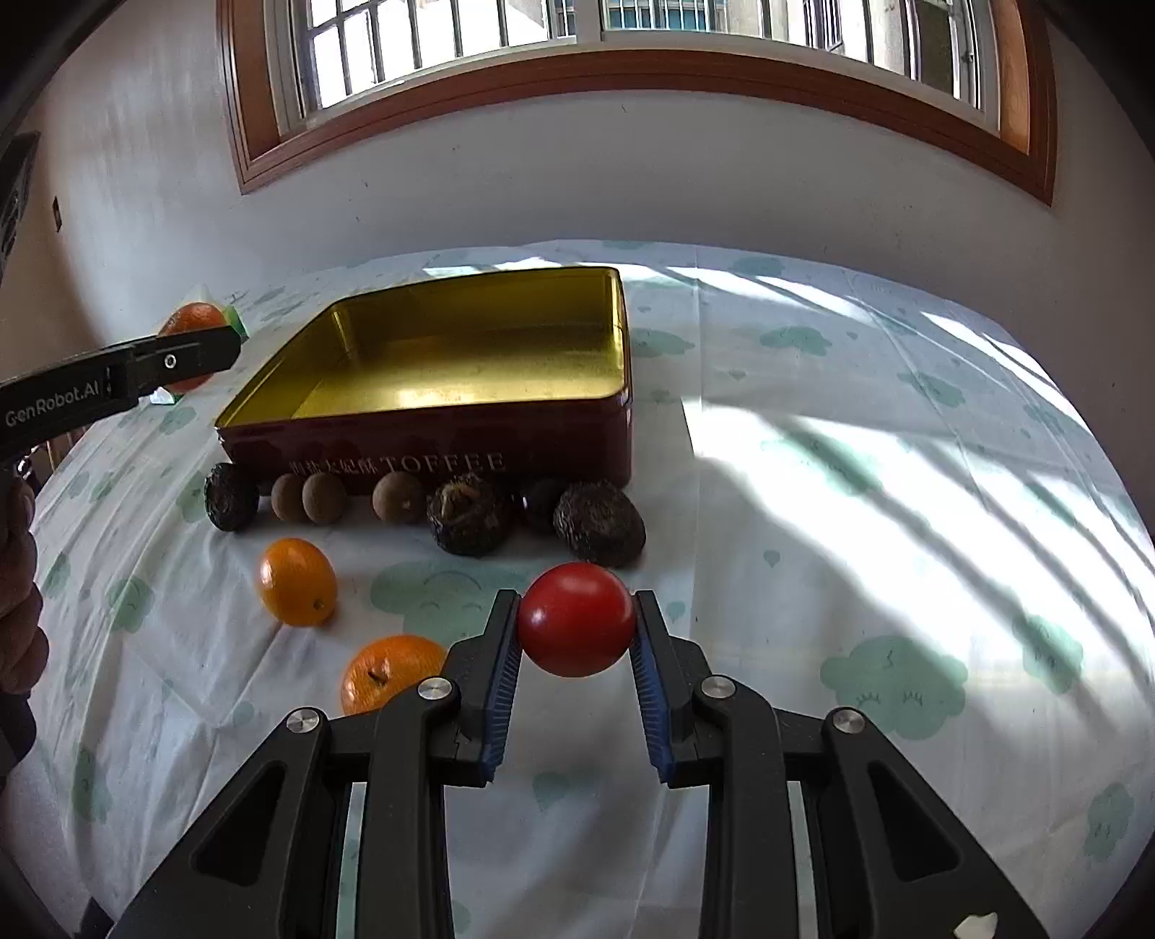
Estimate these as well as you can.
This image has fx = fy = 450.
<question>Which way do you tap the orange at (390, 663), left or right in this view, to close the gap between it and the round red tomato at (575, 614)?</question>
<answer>right</answer>
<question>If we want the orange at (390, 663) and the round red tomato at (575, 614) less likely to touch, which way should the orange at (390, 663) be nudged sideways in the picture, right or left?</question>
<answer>left</answer>
